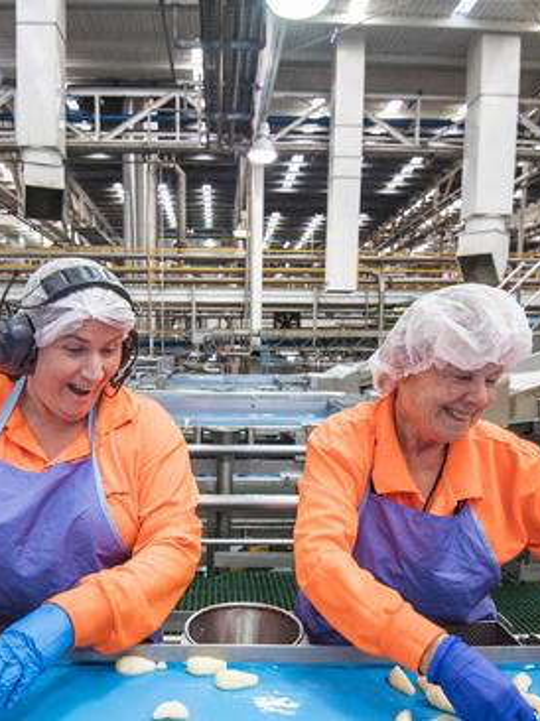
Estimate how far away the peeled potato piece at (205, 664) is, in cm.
119.1
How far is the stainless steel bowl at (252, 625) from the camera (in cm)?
155.3
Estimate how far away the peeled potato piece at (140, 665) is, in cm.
119.2
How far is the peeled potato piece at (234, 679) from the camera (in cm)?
114.8
